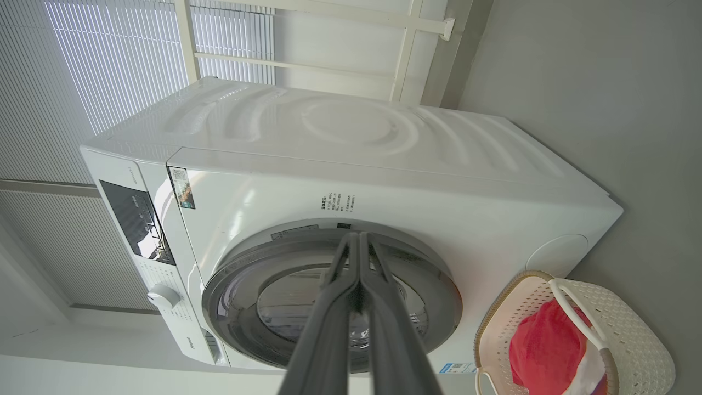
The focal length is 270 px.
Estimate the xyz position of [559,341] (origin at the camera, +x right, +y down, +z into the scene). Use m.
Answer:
(0.285, 0.197, 0.350)

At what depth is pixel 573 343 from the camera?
1.105 feet

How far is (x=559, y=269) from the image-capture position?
0.418m

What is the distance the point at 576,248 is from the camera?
1.293ft

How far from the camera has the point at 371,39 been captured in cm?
104.3

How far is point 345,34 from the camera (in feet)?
3.386

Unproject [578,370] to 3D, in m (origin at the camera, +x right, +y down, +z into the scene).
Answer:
(0.289, 0.220, 0.321)

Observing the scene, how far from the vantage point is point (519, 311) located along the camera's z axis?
1.432ft

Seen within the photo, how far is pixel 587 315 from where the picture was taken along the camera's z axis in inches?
12.03

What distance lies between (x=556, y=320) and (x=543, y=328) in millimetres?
22

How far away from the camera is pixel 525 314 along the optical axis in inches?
17.09

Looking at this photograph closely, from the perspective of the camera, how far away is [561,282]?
0.351 metres

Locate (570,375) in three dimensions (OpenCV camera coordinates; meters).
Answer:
(0.284, 0.231, 0.328)

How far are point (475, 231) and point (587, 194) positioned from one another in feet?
0.573

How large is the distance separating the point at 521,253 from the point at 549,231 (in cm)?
4.9
